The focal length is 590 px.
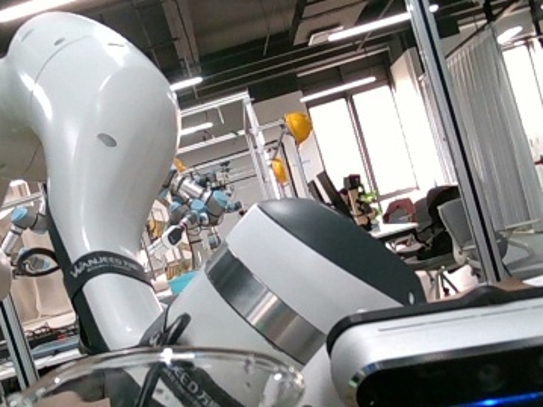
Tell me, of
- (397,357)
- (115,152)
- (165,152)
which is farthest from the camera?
(165,152)

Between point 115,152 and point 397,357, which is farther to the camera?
point 115,152

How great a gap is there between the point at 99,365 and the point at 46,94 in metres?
0.394

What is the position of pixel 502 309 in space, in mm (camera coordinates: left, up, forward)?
(-73, -34, 187)

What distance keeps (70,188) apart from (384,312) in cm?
28.8

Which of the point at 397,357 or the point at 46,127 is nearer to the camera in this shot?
the point at 397,357

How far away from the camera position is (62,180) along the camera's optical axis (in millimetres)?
417

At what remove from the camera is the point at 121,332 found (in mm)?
346

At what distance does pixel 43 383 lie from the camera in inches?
4.23

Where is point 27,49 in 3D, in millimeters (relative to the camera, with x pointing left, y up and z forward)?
(210, 133, 506)

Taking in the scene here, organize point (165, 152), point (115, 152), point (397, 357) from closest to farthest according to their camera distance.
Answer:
point (397, 357) → point (115, 152) → point (165, 152)

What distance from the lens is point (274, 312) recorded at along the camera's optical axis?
0.257m

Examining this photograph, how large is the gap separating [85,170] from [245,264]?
0.195 meters

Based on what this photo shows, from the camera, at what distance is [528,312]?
0.603ft

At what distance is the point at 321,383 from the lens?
0.225 m

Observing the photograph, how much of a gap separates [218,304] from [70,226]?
17.3cm

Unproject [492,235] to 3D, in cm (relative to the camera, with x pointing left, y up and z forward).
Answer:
(-52.1, -7.9, 142.6)

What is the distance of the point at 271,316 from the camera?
0.257 meters

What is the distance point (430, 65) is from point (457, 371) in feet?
4.471

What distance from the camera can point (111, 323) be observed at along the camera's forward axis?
0.350 metres

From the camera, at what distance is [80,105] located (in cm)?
44.2

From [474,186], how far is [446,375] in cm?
133.0
